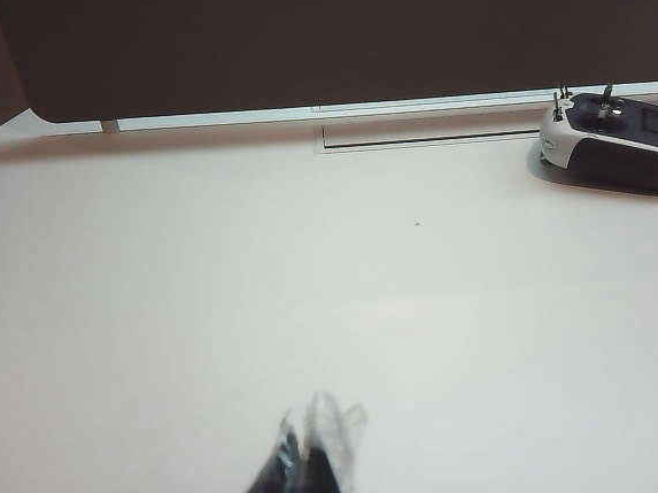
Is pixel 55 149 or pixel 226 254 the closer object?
pixel 226 254

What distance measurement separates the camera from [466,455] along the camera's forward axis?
26.4 cm

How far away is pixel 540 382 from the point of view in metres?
0.303

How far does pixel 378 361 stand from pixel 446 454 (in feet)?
0.251

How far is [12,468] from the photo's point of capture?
0.924 ft

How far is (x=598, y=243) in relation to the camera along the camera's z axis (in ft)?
1.412

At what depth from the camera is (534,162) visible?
590mm

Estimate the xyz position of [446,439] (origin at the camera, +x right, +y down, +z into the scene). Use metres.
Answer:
(0.062, 0.102, 0.274)

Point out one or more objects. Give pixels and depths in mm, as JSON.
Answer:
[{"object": "controller", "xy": [622, 144], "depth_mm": 491}]

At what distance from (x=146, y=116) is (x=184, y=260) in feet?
1.338

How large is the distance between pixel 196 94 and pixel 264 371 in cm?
54.9

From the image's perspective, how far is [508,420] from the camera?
281 millimetres

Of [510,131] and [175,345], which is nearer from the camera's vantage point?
[175,345]

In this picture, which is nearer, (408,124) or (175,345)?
(175,345)

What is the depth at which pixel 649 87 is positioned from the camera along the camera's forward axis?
79.0cm

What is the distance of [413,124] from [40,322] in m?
0.530

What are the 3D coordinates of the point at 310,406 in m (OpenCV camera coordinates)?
(-0.010, 0.092, 0.301)

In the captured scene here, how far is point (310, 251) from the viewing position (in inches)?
17.89
